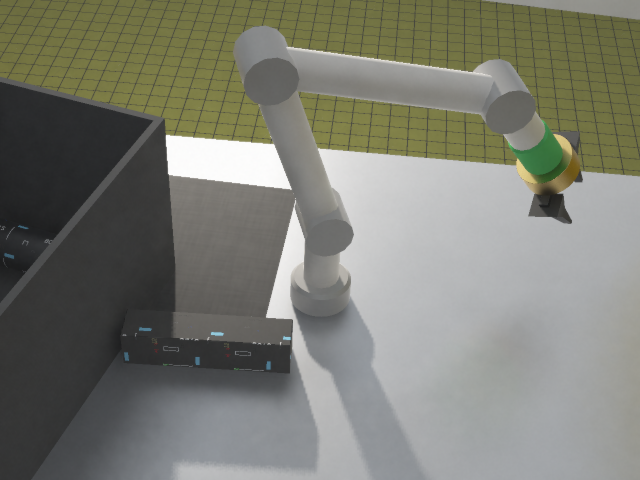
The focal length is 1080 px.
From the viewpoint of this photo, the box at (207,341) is 1.14m away.
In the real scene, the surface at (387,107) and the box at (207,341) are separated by 2.05m, point to point.
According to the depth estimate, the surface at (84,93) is 3.10m from the camera.
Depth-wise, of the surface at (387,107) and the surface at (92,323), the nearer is the surface at (92,323).
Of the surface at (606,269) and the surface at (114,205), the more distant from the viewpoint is the surface at (606,269).
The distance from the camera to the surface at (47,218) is 1.29m.
